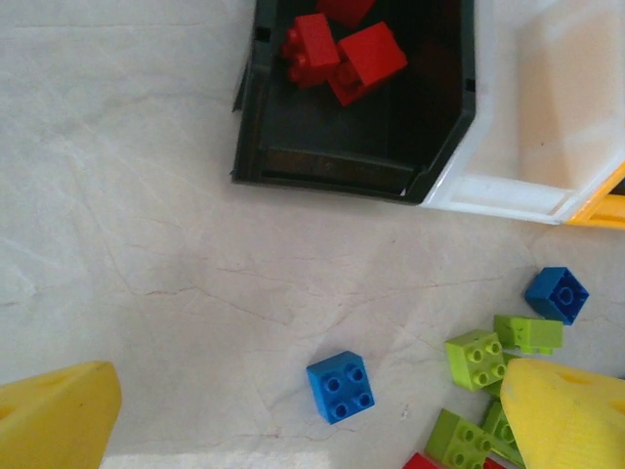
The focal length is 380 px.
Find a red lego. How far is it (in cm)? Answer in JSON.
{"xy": [309, 48], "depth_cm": 22.3}
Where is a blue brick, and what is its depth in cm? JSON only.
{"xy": [339, 381], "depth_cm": 22.3}
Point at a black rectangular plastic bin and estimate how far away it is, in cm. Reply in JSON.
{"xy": [385, 147], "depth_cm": 27.1}
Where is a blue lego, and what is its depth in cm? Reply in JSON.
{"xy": [557, 295], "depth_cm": 28.3}
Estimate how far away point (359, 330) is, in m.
0.255
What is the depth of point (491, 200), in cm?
25.3
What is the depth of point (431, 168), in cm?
22.3
